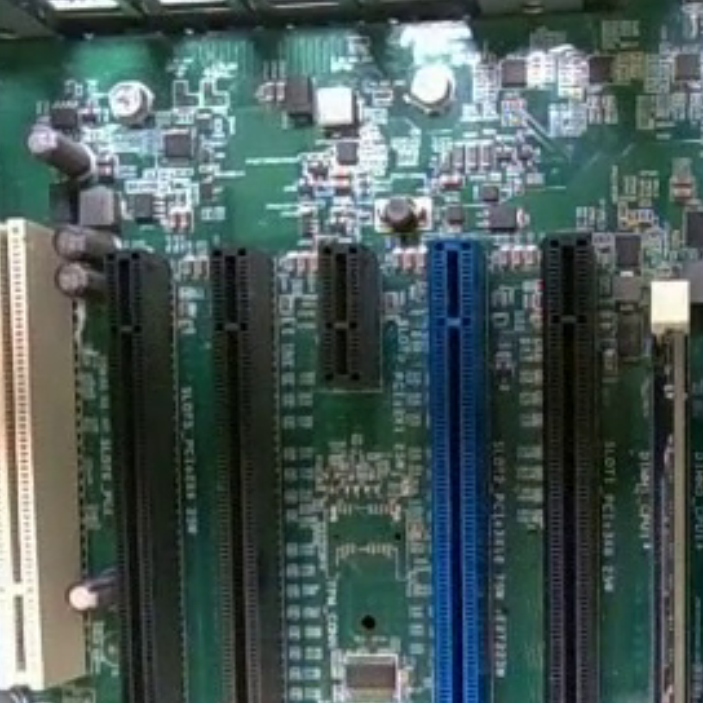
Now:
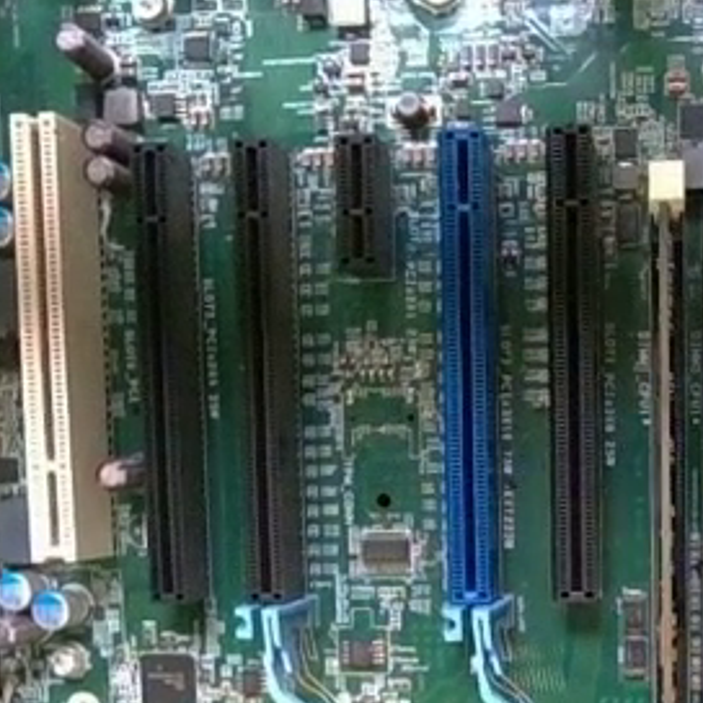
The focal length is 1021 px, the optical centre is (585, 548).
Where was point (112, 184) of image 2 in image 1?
[85, 292]
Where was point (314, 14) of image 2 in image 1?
[299, 111]
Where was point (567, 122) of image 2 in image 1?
[565, 232]
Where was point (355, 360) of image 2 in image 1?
[339, 475]
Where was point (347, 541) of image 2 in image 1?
[330, 665]
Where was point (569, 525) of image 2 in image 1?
[564, 657]
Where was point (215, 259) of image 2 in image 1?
[194, 368]
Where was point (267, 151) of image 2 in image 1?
[247, 260]
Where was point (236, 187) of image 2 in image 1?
[214, 297]
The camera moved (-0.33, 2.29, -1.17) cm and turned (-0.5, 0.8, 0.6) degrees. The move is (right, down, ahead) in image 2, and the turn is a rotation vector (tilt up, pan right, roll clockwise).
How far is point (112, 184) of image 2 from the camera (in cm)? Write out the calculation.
In image 1: (85, 292)
Lens distortion: small
Without the rotation = (85, 292) rotated by (0.5, -0.8, -0.6) degrees = (63, 286)
Shift in y = 286 - 184 = 102 px
Pixels from centre = 286 - 548 = -262 px
Depth = (focal length × move down - pixels from centre × move ahead) / shift = (1021 × 2.29 - (-262) × (-1.17)) / 102 = (2338.09 - 306.54) / 102 = 2031.55 / 102 = 19.9 cm
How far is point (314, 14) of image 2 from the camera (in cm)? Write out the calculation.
In image 1: (299, 111)
Lens distortion: too large to triangulate
Depth ≈ 19.9 cm
